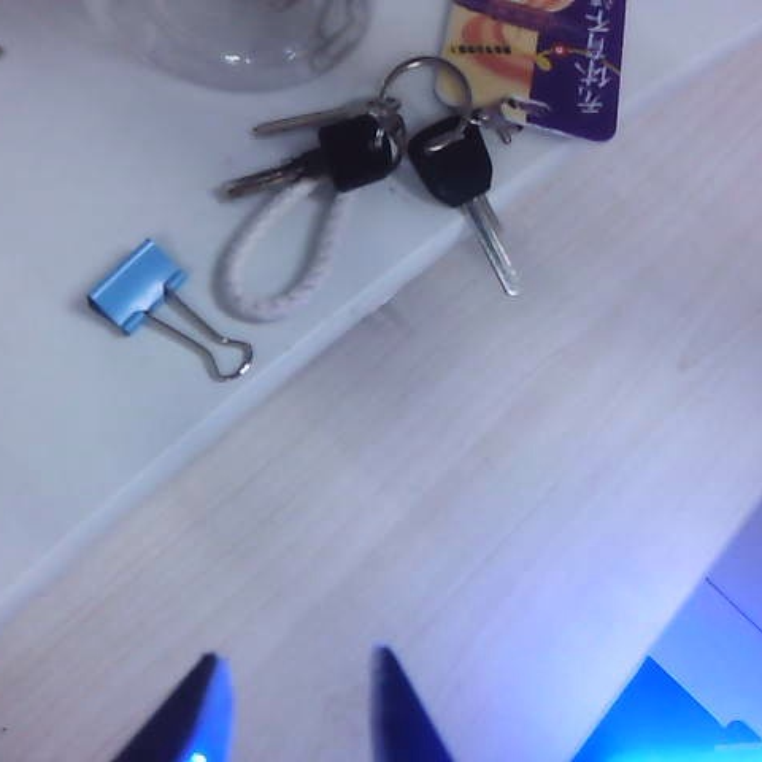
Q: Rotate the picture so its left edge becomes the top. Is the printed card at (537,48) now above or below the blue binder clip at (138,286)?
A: Below
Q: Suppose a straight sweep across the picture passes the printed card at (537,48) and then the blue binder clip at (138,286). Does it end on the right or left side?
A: Left
